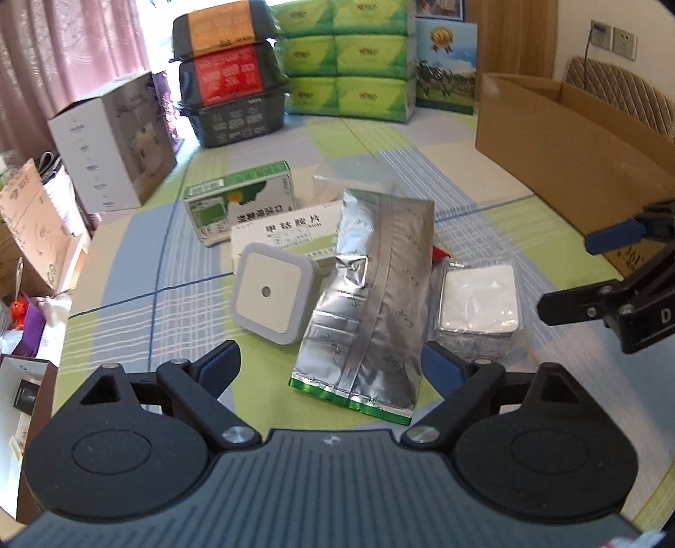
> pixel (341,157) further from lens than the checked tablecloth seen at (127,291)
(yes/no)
Yes
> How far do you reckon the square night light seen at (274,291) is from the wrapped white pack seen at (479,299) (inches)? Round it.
6
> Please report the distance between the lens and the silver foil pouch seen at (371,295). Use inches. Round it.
8
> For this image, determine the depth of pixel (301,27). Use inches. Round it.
18
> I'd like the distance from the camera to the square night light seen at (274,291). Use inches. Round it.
9
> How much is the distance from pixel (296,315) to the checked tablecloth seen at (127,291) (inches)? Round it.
8
